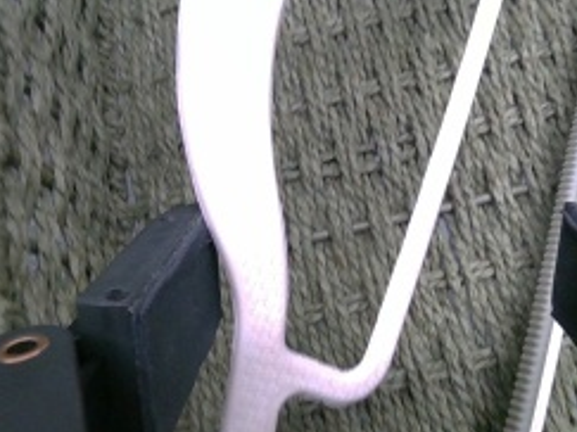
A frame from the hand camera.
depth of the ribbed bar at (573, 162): 6.2 in.
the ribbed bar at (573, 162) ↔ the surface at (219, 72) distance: 5.1 in.
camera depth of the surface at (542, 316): 5.8 in.
